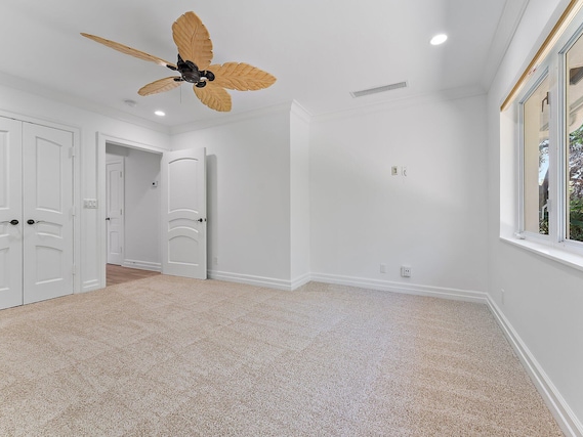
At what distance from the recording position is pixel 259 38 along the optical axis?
7.10 ft

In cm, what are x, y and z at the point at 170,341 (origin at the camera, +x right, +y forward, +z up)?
(-94, 211, -97)

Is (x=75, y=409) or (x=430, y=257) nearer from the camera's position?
(x=75, y=409)

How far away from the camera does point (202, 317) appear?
8.45 feet

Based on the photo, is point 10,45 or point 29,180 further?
point 29,180

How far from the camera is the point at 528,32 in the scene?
5.42 ft

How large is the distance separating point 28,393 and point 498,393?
2.62m

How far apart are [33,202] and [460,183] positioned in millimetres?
4876

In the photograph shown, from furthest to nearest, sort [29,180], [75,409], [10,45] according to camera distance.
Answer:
1. [29,180]
2. [10,45]
3. [75,409]

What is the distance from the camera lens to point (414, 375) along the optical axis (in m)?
1.62

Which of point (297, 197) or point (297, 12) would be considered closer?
point (297, 12)

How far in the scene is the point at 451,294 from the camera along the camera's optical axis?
2994 mm

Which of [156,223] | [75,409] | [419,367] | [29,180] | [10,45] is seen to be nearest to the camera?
[75,409]

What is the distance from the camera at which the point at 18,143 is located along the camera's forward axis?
118 inches

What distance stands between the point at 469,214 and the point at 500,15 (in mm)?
1855

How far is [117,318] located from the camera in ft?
8.48

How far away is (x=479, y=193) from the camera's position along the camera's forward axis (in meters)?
2.87

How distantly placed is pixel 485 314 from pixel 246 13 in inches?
132

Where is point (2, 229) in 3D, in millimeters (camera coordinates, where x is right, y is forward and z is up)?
(-3055, 2916, -120)

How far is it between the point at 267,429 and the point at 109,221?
223 inches

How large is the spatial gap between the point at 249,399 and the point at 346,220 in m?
2.56

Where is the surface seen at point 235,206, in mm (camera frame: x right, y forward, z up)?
(-812, 3897, 179)

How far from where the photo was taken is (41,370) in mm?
1739
